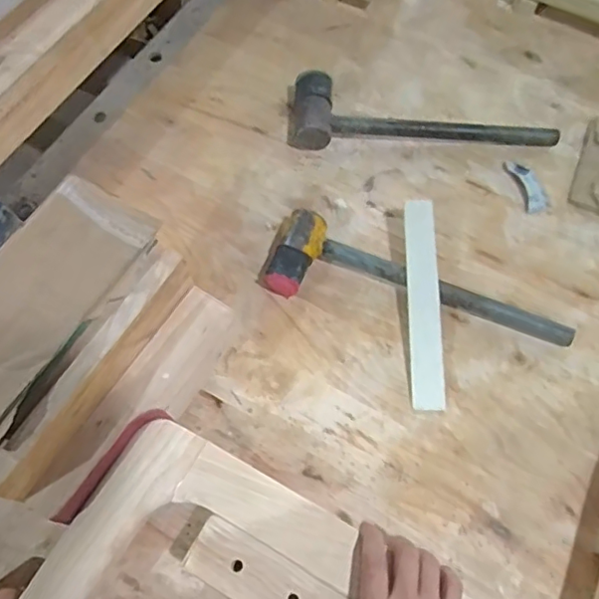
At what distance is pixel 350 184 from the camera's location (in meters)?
0.710

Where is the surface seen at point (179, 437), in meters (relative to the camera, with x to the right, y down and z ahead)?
(-0.110, 0.126, 0.526)

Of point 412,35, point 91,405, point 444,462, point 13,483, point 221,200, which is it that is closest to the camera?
point 13,483

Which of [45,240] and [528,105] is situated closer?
[45,240]

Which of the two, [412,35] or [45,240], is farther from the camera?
[412,35]

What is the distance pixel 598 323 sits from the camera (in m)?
0.625

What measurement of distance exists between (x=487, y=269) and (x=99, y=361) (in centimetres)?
43.1

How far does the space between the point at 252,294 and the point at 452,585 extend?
34.8cm

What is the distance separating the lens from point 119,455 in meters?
0.521

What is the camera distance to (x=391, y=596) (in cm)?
44.5

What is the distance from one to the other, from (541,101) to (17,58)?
631mm

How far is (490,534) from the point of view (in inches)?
21.23

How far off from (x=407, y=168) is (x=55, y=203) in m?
0.412

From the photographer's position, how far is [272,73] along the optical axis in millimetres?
789

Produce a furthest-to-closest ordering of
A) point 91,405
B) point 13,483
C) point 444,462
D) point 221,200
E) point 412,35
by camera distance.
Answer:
point 412,35 → point 221,200 → point 444,462 → point 91,405 → point 13,483

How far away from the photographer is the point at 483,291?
658 millimetres

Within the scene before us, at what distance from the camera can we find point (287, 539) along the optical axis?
0.491 metres

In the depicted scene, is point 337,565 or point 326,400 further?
point 326,400

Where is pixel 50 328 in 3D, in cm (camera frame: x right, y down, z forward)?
(-20.8, 2.5, 48.1)

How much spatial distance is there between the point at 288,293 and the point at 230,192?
167 mm

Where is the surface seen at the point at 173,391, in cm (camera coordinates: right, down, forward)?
(-11.6, 8.5, 53.2)

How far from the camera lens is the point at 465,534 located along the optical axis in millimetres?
539

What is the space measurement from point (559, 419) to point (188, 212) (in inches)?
18.58
